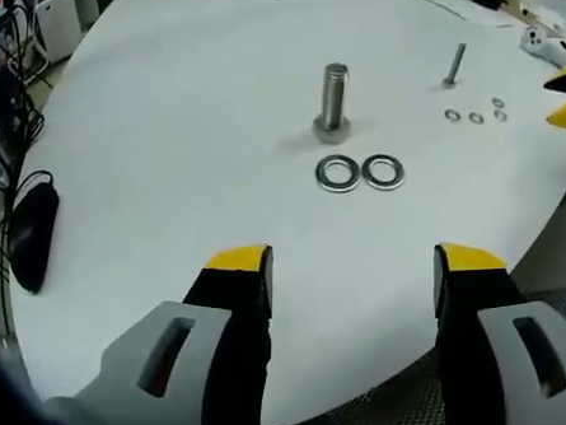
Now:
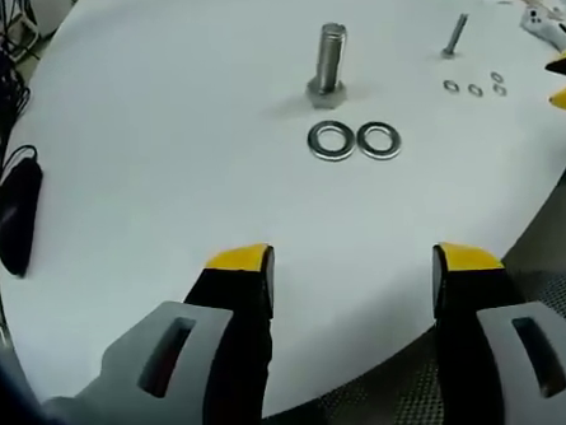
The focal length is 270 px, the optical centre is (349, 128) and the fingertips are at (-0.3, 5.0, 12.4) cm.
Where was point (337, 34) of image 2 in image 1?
[340, 75]
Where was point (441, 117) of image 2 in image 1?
[443, 147]
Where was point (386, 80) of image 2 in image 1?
[388, 114]
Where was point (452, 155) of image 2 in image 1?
[453, 183]
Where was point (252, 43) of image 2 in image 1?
[259, 81]
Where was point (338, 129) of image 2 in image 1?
[344, 162]
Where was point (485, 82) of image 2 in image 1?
[486, 108]
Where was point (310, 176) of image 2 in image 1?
[317, 208]
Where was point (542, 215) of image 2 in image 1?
[545, 236]
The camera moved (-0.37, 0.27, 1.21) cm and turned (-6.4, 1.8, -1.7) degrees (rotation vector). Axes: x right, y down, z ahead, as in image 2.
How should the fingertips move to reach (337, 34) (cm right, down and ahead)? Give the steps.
Match in image 1: (340, 75)
Lens distortion: small
Without the rotation = (340, 75) rotated by (6.4, -1.8, 1.7) degrees = (333, 42)
Shift in y = 42 - 34 = 8 px, too small to triangulate
Depth by eye: about 18.2 cm
Right of the camera: about -0.8 cm
Down from the camera: about -6.6 cm
From the fingertips = (right, down, depth) - fingertips = (-0.8, -6.6, 18.2) - (-0.3, 5.0, 12.4) = (-0.5, -11.6, 5.8) cm
Is that point where the fingertips would close? no
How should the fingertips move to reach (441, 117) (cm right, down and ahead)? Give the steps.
Match in image 1: (443, 147)
Lens distortion: small
Without the rotation = (443, 147) rotated by (6.4, -1.8, 1.7) degrees = (433, 119)
Shift in x = 433 - 441 = -8 px, too small to triangulate
Depth by eye: about 24.3 cm
Right of the camera: about 8.7 cm
Down from the camera: about -1.1 cm
From the fingertips = (right, down, depth) - fingertips = (8.7, -1.1, 24.3) - (-0.3, 5.0, 12.4) = (9.0, -6.1, 11.9) cm
Is that point where the fingertips would close? no
